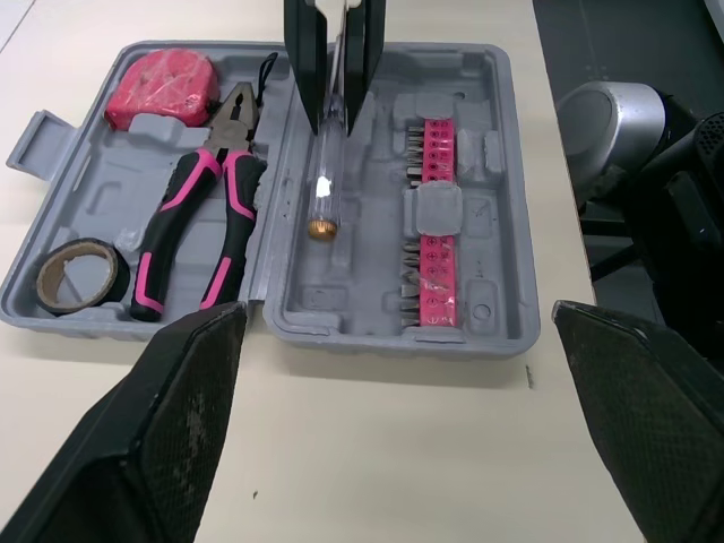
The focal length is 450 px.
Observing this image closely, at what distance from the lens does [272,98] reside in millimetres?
266

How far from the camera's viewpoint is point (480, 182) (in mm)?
235

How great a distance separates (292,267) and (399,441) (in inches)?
3.53

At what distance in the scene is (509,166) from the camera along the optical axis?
0.229 m

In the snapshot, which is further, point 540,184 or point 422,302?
point 540,184

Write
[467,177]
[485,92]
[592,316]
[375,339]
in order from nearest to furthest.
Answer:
[592,316] < [375,339] < [467,177] < [485,92]

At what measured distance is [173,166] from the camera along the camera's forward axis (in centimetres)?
24.9

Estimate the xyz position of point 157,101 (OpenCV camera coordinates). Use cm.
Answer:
(-12.2, -10.1, 26.2)

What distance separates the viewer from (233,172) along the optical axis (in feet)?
0.768

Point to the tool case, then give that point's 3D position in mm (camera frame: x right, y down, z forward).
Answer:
[502, 283], at (65, 5, 211)

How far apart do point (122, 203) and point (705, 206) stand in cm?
33.4

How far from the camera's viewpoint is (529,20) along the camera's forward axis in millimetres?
315

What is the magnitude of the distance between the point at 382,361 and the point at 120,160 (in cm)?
18.9

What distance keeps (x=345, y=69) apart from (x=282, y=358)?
129 mm

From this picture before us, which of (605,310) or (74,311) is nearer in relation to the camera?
(605,310)

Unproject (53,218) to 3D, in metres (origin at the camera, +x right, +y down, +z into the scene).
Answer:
(-0.159, -0.028, 0.227)

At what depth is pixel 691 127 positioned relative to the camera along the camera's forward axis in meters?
0.314

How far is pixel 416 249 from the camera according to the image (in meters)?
0.213
